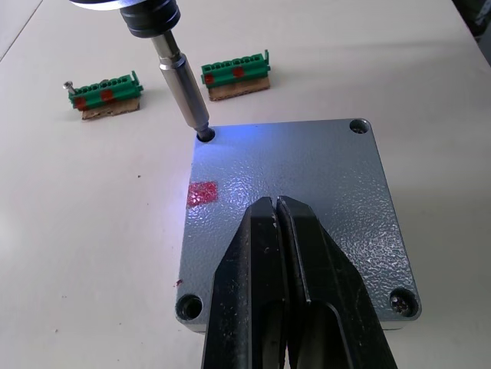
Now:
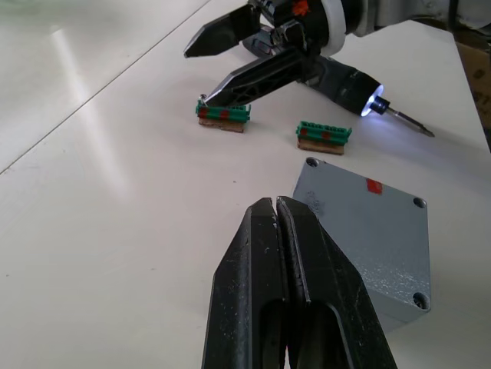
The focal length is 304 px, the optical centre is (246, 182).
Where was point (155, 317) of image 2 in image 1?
out of view
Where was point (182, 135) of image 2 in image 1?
[64, 142]
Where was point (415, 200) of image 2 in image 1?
[352, 124]
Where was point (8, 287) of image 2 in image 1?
out of view
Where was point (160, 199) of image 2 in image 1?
[49, 237]
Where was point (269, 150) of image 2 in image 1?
[175, 118]
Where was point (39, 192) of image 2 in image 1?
out of view
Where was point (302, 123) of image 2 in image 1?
[204, 68]
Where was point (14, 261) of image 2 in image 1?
out of view
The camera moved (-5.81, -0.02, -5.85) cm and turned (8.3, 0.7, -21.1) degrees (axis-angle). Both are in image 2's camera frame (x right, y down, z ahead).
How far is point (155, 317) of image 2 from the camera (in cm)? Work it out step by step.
Match in image 1: out of view, so can't triangulate
Depth by eye ≈ 17.1 cm
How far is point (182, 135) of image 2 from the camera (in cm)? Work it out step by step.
Match in image 1: (64, 142)
Lens distortion: small
With the camera's turn undone = (64, 142) rotated by (-8.3, -0.7, 21.1) degrees = (82, 123)
Parallax in x = 82 − 182 = -100 px
Pixels from centre = 82 − 246 = -164 px
Depth = (focal length × move right − pixels from centre × move ahead) ÷ parallax = (304 × (-5.81) − (-164) × (-5.85)) ÷ (-100) = (-1766.24 − 959.4) ÷ (-100) = -2725.64 ÷ (-100) = 27.3 cm
